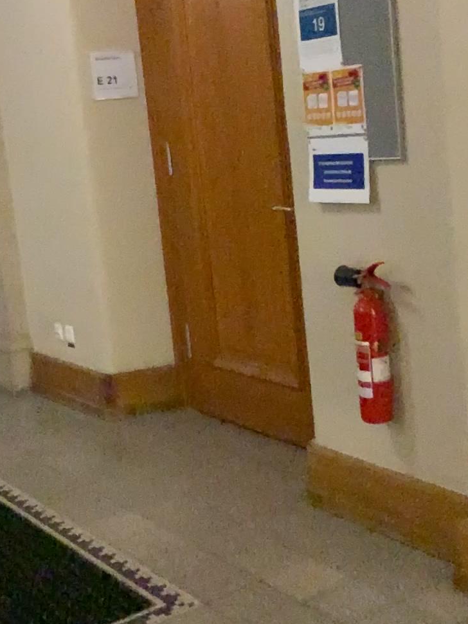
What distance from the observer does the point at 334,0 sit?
3.15 metres

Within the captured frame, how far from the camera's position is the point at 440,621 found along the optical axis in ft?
9.20

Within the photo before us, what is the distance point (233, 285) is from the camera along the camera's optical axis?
14.9 feet

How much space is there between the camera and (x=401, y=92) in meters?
3.02

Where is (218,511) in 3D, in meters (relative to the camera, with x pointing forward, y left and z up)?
(3.74, 0.05, -0.71)

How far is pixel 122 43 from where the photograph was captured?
4.77m

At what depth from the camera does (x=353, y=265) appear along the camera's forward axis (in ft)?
10.8

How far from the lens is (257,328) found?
174 inches

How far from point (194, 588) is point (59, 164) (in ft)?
8.15

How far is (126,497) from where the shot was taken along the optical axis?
3.96 m

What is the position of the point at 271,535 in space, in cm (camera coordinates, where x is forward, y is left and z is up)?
(349, -13, -75)

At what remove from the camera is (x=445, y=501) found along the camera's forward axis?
123 inches

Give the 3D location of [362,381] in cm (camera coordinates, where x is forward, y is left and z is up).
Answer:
(337, -42, -23)
